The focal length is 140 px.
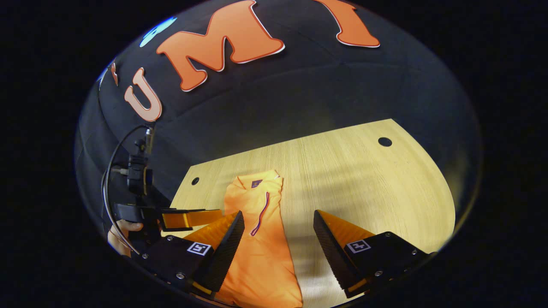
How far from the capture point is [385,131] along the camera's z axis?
1.341 ft

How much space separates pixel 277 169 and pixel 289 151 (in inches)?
3.98

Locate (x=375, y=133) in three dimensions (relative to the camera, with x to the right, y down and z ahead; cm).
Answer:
(39.1, -10.5, 42.4)

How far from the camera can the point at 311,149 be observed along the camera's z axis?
0.495m

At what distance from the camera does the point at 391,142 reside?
0.362 metres

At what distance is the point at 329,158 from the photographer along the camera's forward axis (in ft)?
1.401

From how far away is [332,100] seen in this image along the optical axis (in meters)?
0.402

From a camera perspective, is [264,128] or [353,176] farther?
[264,128]

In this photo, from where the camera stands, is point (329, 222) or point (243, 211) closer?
point (329, 222)

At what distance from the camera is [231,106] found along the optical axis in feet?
1.406

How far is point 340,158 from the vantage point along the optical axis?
1.351ft

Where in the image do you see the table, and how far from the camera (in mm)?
(364, 179), 319 mm

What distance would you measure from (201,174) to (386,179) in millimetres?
753

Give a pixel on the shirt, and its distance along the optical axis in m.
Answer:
(261, 248), 0.259 m

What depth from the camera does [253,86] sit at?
1.208 ft

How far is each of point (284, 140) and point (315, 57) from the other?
1.268ft

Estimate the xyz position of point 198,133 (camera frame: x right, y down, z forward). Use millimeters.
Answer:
(-331, -117, 524)

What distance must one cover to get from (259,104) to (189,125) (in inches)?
12.40

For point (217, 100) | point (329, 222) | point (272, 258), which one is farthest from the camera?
point (217, 100)
